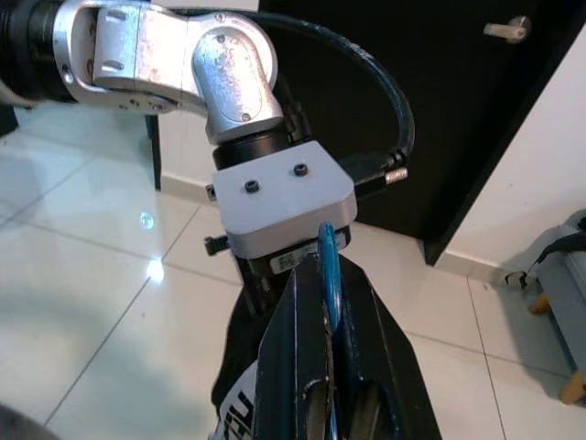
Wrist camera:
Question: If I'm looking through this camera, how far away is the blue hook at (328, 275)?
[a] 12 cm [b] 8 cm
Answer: b

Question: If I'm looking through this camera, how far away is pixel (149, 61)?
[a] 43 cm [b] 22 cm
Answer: b

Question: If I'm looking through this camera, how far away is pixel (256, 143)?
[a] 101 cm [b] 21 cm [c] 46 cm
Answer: b

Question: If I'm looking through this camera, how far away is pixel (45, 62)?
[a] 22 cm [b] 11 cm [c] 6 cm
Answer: a

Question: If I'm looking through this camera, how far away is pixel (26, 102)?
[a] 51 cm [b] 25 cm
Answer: b

